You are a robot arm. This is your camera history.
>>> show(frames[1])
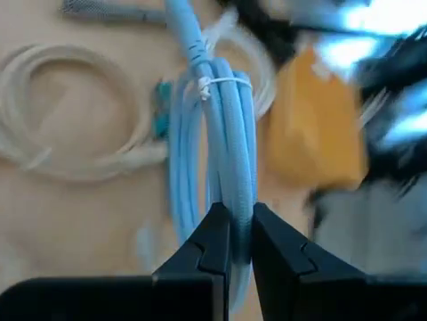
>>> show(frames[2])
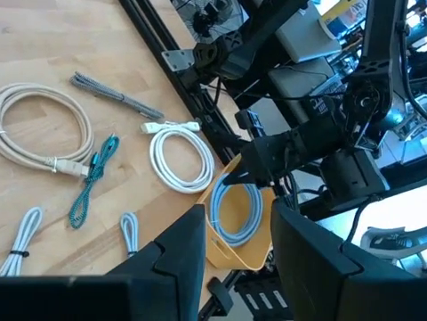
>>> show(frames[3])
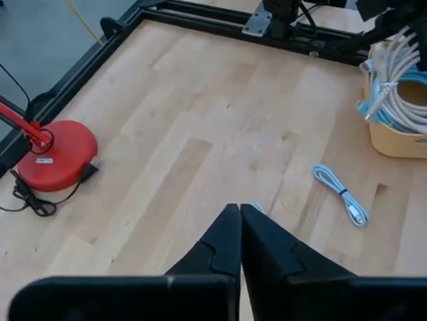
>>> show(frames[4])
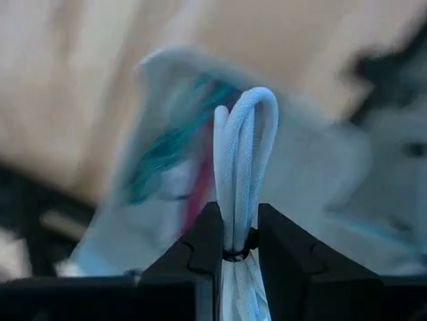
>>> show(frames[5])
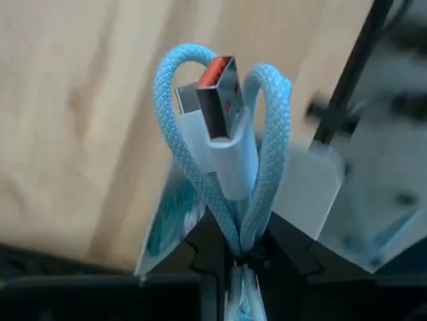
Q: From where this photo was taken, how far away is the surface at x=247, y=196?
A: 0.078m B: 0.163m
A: A
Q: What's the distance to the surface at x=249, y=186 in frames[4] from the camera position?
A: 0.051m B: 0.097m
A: B
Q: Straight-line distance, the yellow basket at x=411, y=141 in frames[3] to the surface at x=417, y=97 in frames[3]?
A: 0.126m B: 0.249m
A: A
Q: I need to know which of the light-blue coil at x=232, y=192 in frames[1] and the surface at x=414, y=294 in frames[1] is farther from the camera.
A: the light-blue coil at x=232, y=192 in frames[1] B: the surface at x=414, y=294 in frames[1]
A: A
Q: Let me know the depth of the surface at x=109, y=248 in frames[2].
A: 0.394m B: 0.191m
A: A
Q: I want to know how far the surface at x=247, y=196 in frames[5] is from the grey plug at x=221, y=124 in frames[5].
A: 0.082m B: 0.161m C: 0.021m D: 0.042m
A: C
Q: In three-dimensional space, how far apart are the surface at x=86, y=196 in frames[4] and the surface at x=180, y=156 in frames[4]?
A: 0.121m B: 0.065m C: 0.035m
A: A
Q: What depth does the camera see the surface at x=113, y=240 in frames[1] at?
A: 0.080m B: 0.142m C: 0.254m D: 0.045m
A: C
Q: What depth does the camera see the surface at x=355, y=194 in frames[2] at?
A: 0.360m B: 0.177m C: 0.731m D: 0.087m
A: A
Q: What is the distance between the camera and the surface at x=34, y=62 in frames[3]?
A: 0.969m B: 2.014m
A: B
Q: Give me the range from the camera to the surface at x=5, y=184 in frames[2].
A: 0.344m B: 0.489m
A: A
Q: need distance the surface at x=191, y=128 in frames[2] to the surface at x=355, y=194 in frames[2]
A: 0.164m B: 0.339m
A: B
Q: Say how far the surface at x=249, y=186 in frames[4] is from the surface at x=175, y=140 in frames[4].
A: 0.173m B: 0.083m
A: A
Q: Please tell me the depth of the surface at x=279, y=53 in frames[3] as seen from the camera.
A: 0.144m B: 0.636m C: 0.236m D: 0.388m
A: B
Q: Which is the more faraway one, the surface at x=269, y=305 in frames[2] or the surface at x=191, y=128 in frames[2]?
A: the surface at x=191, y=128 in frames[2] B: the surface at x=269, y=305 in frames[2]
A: B
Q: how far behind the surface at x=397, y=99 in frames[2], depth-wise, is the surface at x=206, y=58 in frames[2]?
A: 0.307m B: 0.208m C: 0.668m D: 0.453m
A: B
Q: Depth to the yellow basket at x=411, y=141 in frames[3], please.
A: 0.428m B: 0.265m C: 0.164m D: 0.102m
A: A
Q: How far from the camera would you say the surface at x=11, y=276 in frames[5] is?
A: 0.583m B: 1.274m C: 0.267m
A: C
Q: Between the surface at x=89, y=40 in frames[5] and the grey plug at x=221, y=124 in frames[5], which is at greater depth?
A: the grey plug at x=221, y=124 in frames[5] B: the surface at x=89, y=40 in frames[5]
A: B
